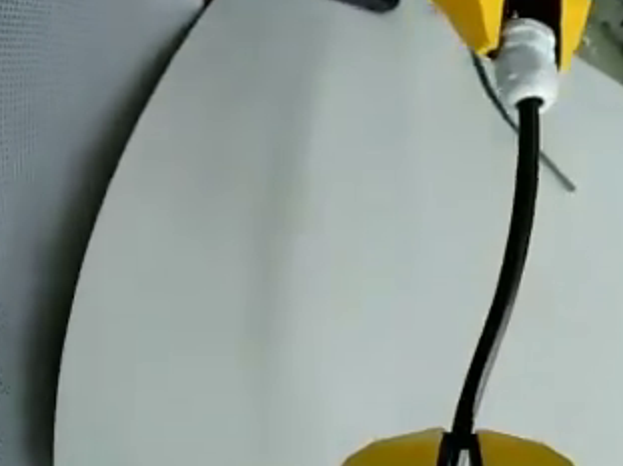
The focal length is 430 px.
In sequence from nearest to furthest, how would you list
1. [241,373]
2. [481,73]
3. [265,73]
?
[241,373] → [265,73] → [481,73]

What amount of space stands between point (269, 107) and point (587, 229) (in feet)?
0.980

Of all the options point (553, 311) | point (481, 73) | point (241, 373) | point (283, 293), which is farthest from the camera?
point (481, 73)

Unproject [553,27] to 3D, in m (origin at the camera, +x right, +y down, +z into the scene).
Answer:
(0.074, -0.069, 0.109)

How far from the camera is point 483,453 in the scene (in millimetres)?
83

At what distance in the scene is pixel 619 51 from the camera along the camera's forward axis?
3.037 metres

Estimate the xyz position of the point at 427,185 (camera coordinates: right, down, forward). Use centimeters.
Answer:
(8.4, -3.5, 29.8)

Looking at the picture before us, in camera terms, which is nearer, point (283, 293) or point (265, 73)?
point (283, 293)

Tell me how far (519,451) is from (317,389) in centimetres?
13.4

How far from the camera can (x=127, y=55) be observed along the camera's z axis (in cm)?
27.4

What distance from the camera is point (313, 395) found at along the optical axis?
20.3cm

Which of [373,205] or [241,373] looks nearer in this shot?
[241,373]

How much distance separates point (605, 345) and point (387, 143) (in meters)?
0.235

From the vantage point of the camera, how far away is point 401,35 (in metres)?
0.400

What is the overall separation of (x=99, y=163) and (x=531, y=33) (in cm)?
26.5

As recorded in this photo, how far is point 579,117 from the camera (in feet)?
1.447

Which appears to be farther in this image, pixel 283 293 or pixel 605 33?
pixel 605 33

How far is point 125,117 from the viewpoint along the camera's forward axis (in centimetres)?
28.4

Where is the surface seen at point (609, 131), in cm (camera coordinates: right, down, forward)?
(39.1, -14.3, 45.4)

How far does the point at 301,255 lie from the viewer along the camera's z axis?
0.243m

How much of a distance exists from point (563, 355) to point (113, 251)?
0.967ft

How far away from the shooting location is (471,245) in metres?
0.280

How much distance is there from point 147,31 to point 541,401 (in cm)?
38.6
